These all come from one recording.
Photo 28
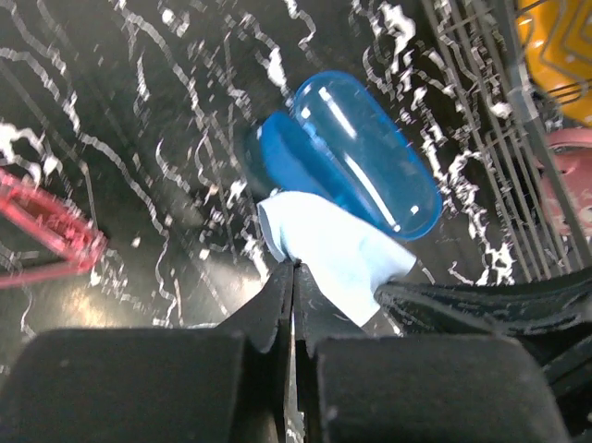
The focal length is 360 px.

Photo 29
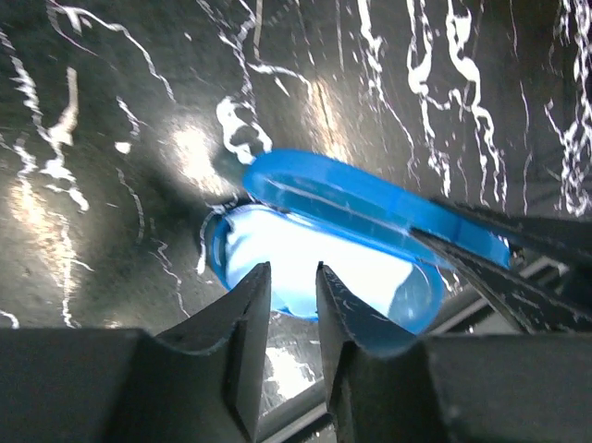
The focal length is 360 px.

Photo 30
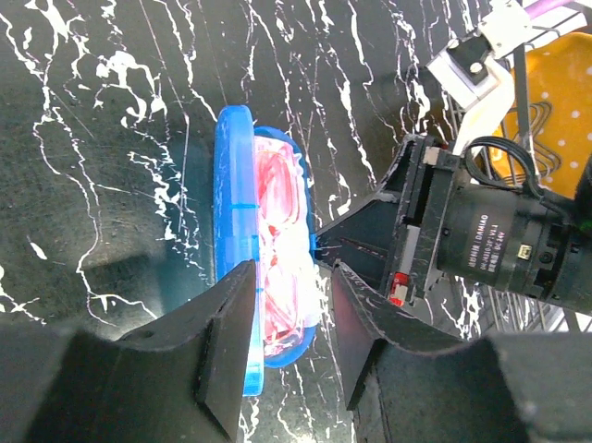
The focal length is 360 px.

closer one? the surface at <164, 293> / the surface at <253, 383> Should be the surface at <253, 383>.
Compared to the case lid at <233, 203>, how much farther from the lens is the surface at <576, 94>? by 0.19 m
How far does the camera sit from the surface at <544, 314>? Roughly 0.53 m from the viewpoint.
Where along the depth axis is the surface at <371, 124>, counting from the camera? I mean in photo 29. It's about 0.23 m away.
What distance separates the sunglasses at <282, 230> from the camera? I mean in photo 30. 0.24 m from the camera.
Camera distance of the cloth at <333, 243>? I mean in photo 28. The camera is 0.17 m from the cloth at <333, 243>.
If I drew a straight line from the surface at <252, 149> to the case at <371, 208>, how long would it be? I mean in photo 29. About 0.08 m.
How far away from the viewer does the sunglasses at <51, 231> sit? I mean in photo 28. Roughly 0.24 m from the viewpoint.
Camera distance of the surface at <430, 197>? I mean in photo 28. Somewhere near 0.31 m.
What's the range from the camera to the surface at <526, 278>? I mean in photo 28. Its depth is about 0.39 m.
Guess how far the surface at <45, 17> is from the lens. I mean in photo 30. The depth is 0.19 m.
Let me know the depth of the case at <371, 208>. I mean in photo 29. The camera is 0.16 m from the case at <371, 208>.
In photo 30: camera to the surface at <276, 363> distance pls It's 0.24 m away.
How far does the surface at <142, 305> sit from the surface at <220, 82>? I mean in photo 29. Close to 0.13 m.
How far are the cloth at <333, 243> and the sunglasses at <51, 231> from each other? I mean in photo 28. Just about 0.19 m.
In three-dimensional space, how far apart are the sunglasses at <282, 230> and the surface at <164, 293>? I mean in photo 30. Somewhere around 0.08 m.
